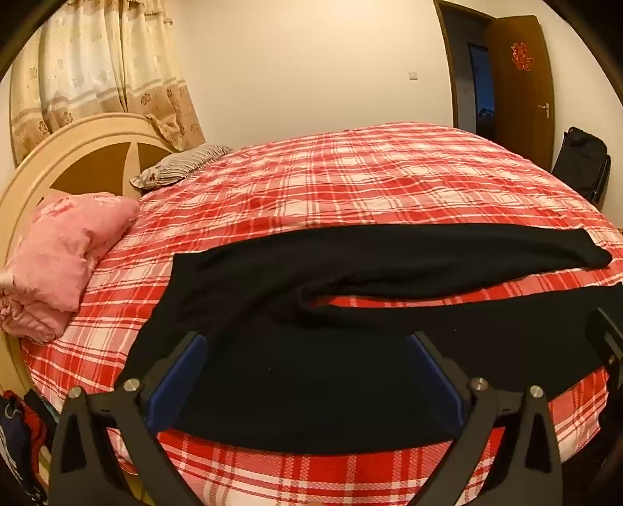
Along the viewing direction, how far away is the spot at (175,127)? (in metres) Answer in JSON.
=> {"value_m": 1.204}
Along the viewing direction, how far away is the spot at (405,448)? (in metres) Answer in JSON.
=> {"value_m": 0.139}
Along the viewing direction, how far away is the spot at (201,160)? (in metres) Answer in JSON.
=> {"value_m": 1.124}
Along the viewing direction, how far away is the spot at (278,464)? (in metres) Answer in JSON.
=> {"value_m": 0.151}
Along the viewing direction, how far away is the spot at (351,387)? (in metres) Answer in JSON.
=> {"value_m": 0.185}
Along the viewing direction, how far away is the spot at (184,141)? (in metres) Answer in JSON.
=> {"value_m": 1.342}
